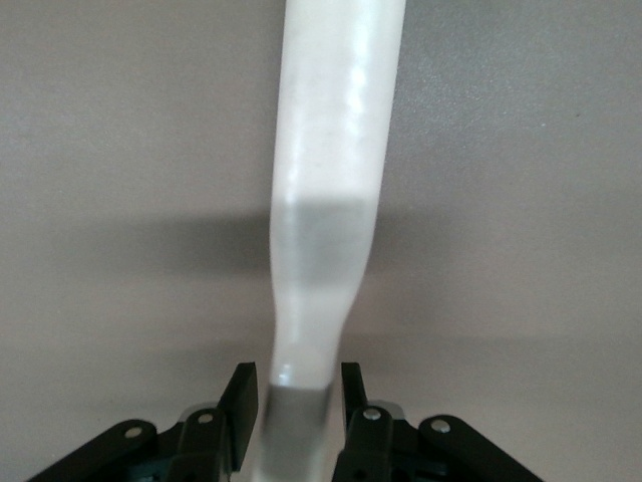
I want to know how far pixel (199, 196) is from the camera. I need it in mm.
Around 187 millimetres.

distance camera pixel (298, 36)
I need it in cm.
Roughly 13.6 centimetres from the viewpoint.

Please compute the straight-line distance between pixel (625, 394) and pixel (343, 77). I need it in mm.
I get 200 millimetres.

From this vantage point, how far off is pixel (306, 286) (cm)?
14.9 centimetres from the camera.

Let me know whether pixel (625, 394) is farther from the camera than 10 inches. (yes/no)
no

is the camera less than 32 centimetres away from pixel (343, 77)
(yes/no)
yes

